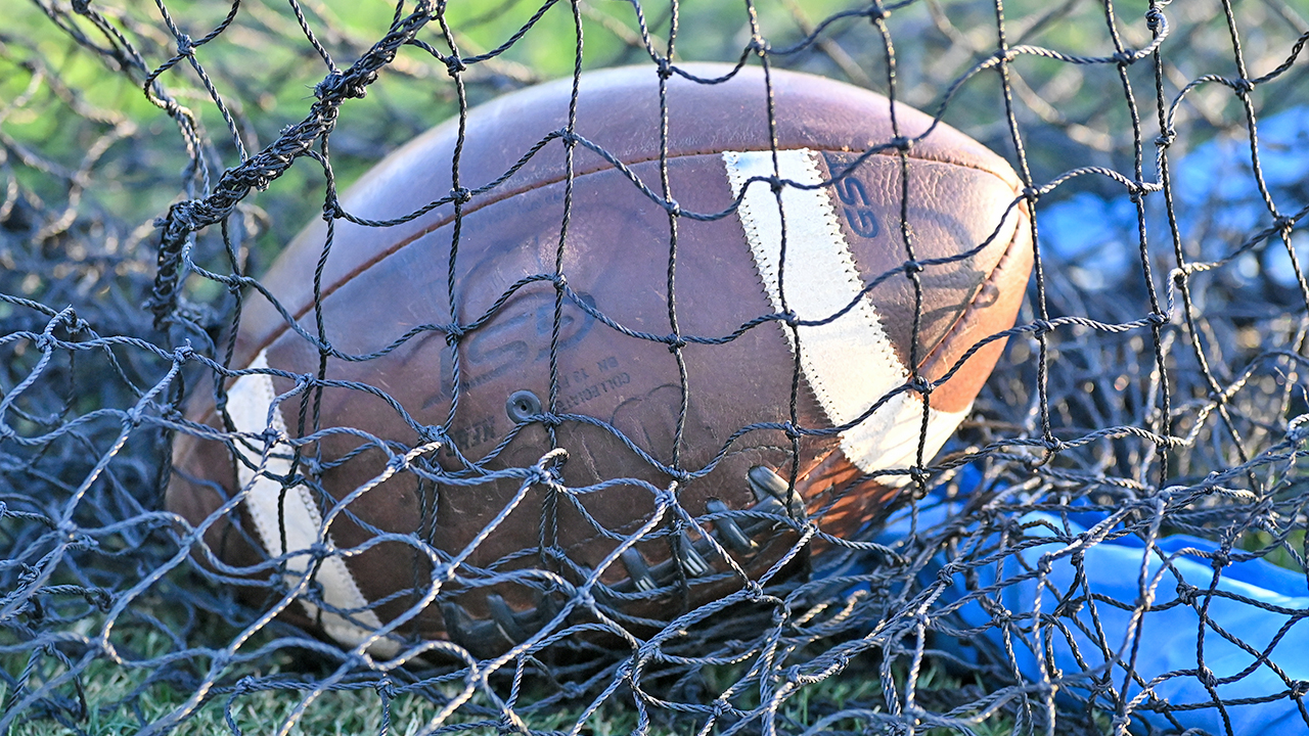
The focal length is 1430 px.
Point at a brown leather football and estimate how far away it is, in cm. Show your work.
Pixel: (612, 346)
Edge pixels: (173, 510), (1018, 201)
Size in the image = sqrt((1018 - 173)**2 + (510 - 201)**2) = 900 px
Real size ~ 26.5 cm
Depth = focal length * real size / size in the image = 1430 * 26.5 / 900 = 42.1 cm
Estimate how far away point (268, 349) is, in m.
0.44
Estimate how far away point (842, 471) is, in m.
0.43
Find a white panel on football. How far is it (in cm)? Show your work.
Pixel: (822, 293)
Edge pixels: (754, 152), (906, 479)
Size in the image = sqrt((906 - 754)**2 + (479 - 152)**2) = 361 px
Real size ~ 10.5 cm
Depth = focal length * real size / size in the image = 1430 * 10.5 / 361 = 41.6 cm
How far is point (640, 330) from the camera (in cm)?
41.0
